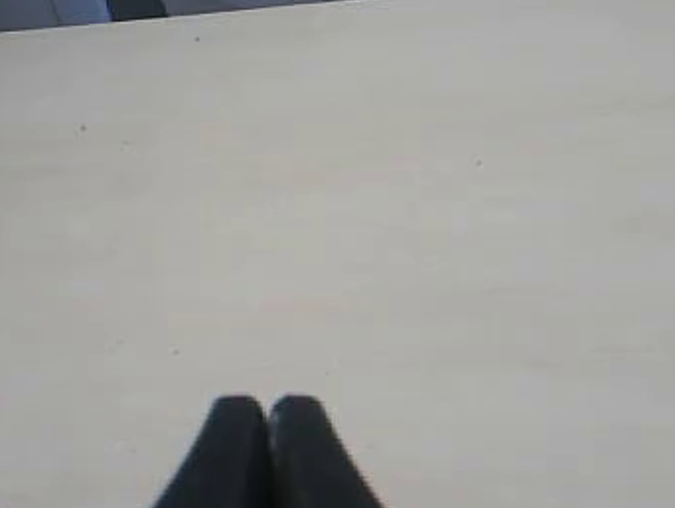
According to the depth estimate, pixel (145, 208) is 48.9 cm from the camera.
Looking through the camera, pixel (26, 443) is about 36.8 cm away.
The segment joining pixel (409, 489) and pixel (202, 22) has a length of 43.0 cm.
